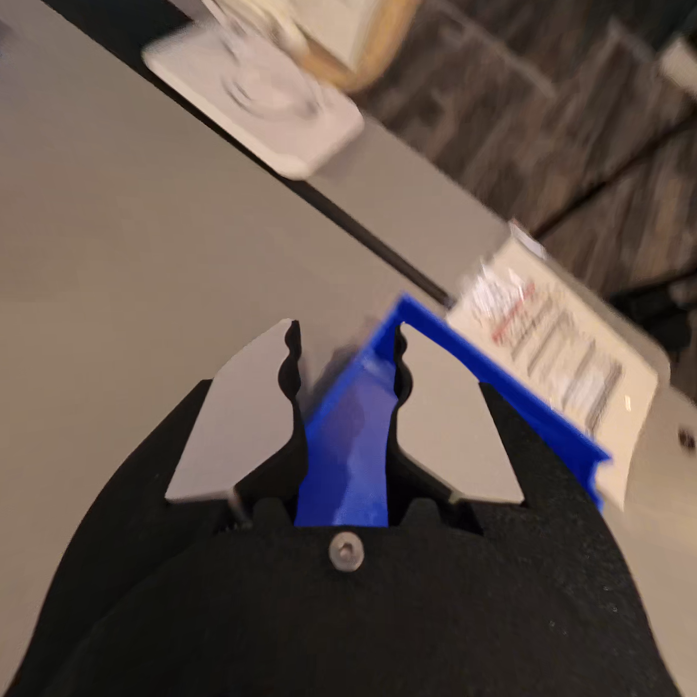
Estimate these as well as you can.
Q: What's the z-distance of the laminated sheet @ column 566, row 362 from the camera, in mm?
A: I'd estimate 378 mm.
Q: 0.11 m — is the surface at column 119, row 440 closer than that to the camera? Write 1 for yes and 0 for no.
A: 0
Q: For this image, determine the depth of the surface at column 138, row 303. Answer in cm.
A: I'd say 27.5 cm.
